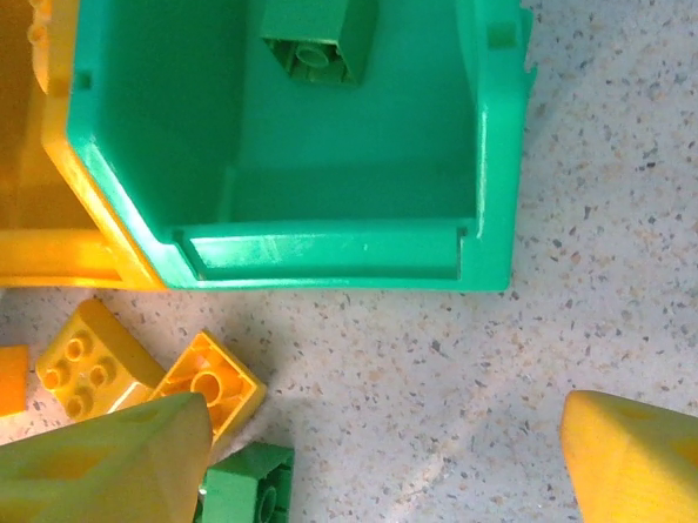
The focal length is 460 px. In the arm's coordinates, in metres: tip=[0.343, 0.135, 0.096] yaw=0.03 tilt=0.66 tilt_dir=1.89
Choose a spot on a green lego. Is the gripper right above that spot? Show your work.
Green lego: at (311, 24)
Where the gripper would land: (433, 373)
Offset right in the image ≈ -0.034 m
Offset up in the image ≈ 0.123 m
Image right, in the arm's axes = (cos(yaw), sin(yaw)) = (cos(0.03), sin(0.03)) = (1.000, 0.030)
Image up, in the arm's axes = (-sin(yaw), cos(yaw)) = (-0.030, 1.000)
Move = offset right × image right + offset up × image up = -0.034 × (1.000, 0.030) + 0.123 × (-0.030, 1.000) = (-0.038, 0.122) m
Goal = tip + move = (0.343, 0.135) + (-0.038, 0.122) = (0.305, 0.257) m
Length of the move = √((-0.038)² + 0.122²) = 0.128 m
Lined up (within 0.02 m)? 0.128 ≥ 0.02, so no
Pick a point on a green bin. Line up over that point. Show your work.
Green bin: at (341, 259)
Where the gripper would land: (433, 373)
Offset right in the image ≈ -0.024 m
Offset up in the image ≈ 0.039 m
Image right, in the arm's axes = (cos(yaw), sin(yaw)) = (cos(0.03), sin(0.03)) = (1.000, 0.030)
Image up, in the arm's axes = (-sin(yaw), cos(yaw)) = (-0.030, 1.000)
Move = offset right × image right + offset up × image up = -0.024 × (1.000, 0.030) + 0.039 × (-0.030, 1.000) = (-0.025, 0.038) m
Goal = tip + move = (0.343, 0.135) + (-0.025, 0.038) = (0.318, 0.173) m
Length of the move = √((-0.025)² + 0.038²) = 0.045 m
Already lined up (within 0.02 m)? 0.045 ≥ 0.02, so no
